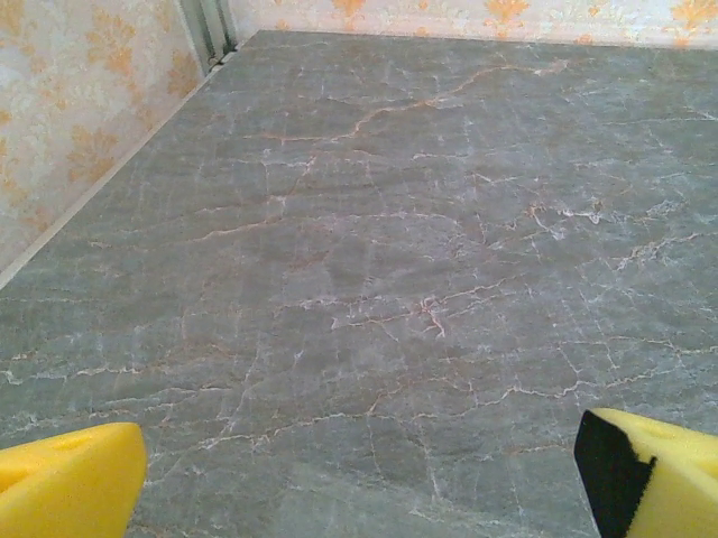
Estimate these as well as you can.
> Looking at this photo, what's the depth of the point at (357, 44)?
That's 411 mm.
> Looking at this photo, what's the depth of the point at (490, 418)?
That's 172 mm.
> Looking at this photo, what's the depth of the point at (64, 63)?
That's 309 mm.
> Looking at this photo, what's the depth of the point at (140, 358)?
That's 203 mm.
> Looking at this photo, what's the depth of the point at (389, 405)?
That's 179 mm.
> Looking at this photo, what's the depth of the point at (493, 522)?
That's 149 mm.
